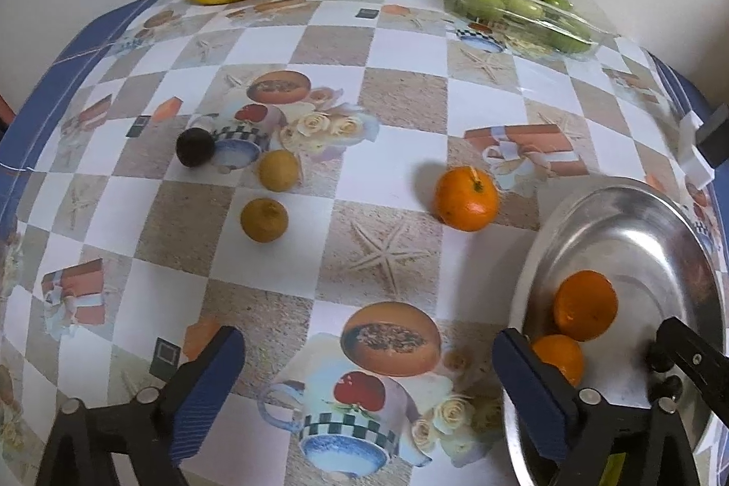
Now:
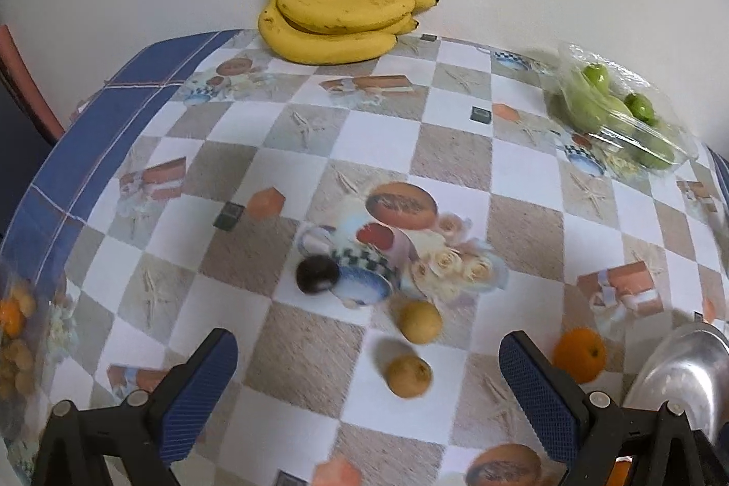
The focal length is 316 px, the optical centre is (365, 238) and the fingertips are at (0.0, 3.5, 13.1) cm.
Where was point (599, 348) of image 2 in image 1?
[484, 183]
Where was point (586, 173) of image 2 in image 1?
[480, 49]
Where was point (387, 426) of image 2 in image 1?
[250, 279]
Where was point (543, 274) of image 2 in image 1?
[421, 128]
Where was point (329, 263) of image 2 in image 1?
[203, 136]
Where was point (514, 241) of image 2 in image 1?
[388, 102]
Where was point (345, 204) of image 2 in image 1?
[229, 95]
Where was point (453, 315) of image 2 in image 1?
[319, 167]
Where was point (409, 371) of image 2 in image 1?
[257, 207]
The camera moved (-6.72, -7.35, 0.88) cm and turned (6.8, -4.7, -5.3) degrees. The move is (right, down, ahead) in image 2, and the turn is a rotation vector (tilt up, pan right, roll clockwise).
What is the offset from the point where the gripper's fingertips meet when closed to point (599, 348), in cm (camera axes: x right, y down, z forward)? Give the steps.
In image 1: (484, 183)
Lens distortion: too large to triangulate
Depth ≈ 14.9 cm
Right of the camera ≈ 14.6 cm
Down from the camera ≈ 6.9 cm
Offset = (right, down, depth) − fingertips = (14.6, 6.9, 14.9) − (0.0, 3.5, 13.1) = (14.6, 3.4, 1.8) cm
Between the fingers? no
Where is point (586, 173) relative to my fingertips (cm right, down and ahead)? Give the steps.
In image 1: (480, 49)
Lens distortion: too large to triangulate
Depth ≈ 24.2 cm
Right of the camera ≈ 20.9 cm
Down from the camera ≈ -6.2 cm
Offset = (right, down, depth) − fingertips = (20.9, -6.2, 24.2) − (0.0, 3.5, 13.1) = (20.9, -9.7, 11.1) cm
Between the fingers? no
